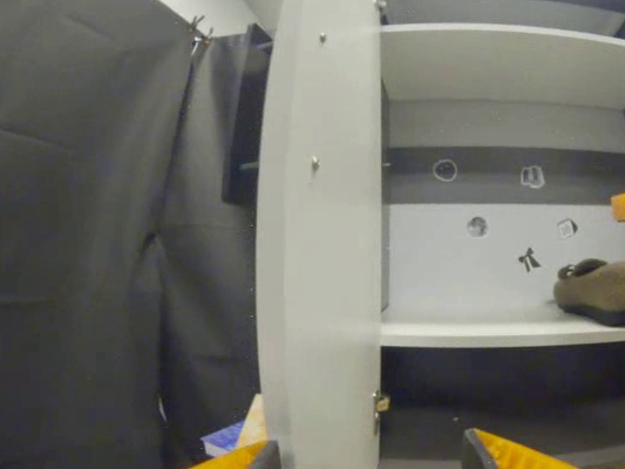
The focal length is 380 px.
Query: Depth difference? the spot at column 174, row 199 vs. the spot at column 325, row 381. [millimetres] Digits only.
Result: 888
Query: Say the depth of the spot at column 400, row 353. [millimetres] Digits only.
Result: 633
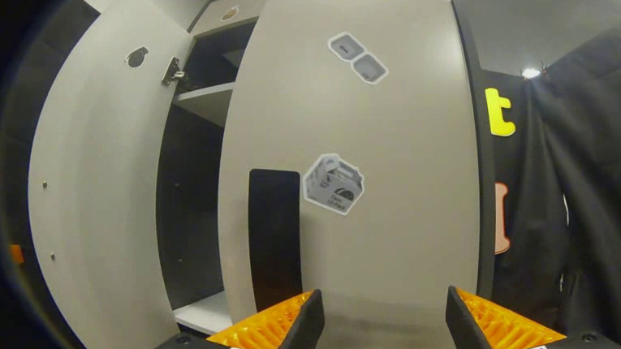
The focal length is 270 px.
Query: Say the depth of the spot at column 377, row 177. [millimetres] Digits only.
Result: 221
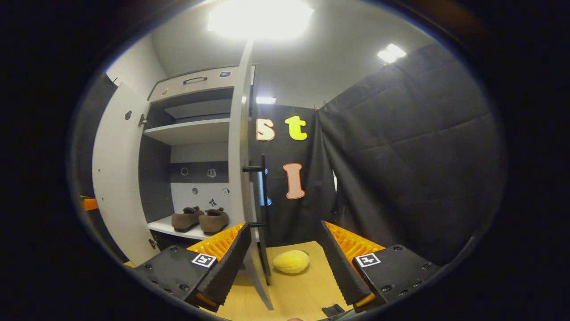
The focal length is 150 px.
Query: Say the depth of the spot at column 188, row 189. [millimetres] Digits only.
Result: 638
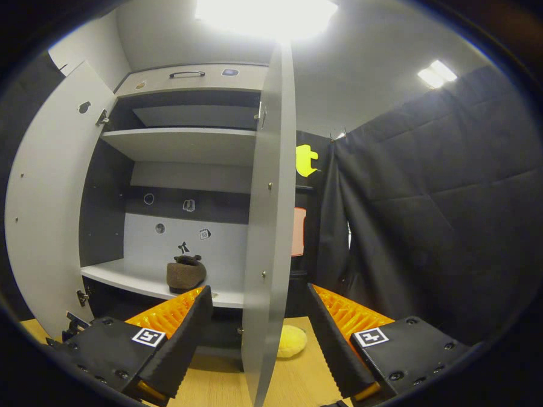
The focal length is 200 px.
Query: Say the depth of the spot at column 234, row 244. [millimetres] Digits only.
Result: 669
